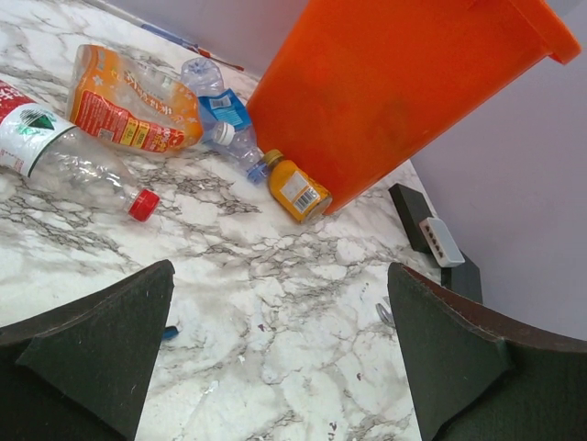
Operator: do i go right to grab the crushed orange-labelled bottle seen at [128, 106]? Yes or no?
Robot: No
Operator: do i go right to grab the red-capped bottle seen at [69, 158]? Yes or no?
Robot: No
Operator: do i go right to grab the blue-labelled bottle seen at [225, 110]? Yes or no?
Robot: No
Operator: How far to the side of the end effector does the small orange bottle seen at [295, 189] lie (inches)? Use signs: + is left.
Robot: -0.2
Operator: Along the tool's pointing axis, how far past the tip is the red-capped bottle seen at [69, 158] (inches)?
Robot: 6.7
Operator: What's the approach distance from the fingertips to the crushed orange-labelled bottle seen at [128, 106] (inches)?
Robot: 10.6
